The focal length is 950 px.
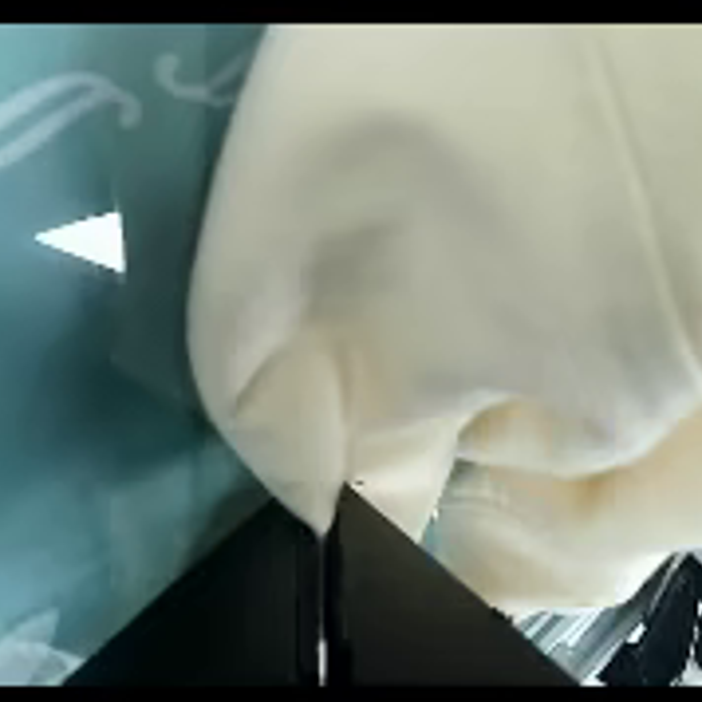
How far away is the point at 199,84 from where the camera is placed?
0.12m

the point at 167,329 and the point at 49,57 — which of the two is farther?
the point at 167,329

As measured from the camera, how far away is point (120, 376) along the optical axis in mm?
133

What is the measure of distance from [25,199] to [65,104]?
0.038 feet

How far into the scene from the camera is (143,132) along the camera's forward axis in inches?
4.60

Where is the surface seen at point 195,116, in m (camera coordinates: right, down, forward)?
(-0.020, -0.030, 0.122)

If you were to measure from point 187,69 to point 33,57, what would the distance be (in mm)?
22

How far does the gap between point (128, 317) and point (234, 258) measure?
17mm

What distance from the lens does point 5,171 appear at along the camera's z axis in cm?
10.5

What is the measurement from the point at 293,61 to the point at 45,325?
0.157 ft

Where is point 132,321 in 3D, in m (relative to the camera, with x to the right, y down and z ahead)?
(-0.030, -0.004, 0.130)

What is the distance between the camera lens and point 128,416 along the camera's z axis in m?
0.14

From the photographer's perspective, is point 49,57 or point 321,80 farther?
point 321,80

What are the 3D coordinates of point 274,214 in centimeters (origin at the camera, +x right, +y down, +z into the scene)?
(-1.1, -1.9, 13.2)

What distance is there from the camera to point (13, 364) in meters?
0.12

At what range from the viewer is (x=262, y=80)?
126 millimetres

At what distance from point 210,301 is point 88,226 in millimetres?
22

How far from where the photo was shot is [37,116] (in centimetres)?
10.5

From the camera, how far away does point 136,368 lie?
135mm

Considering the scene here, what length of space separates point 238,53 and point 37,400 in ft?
0.17
